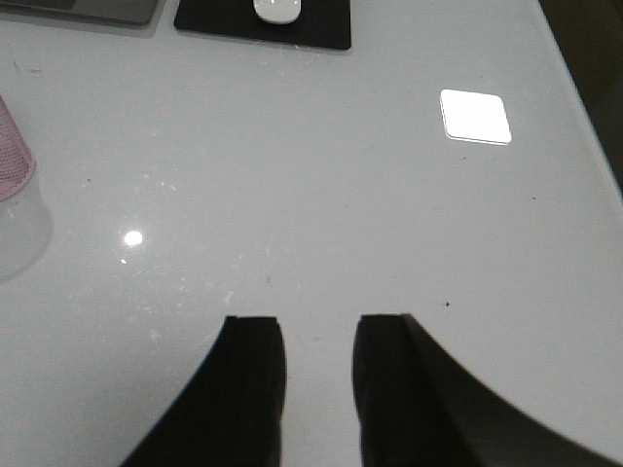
Does the camera see point 146,229 at a greater distance than point 414,389? (Y/N)
Y.
Does the camera see point 63,400 at a greater distance than point 506,42? (Y/N)
N.
Does the camera see point 122,99 at a greater distance than point 129,396? (Y/N)
Y.
how far between point 129,396 and point 414,389
A rough figure will do. Don't use digits.
Thirty centimetres.
How far do you reckon point 506,42 is from point 122,99? A rough figure will do. Don't use digits.
Forty-eight centimetres.
Between point 63,400 and point 146,229, how far is it? A rough figure will do. Don't use digits.
Fourteen centimetres.
What's the distance from my viewpoint to point 593,345? A rough figure will do. Don't use digits.
Forty centimetres.
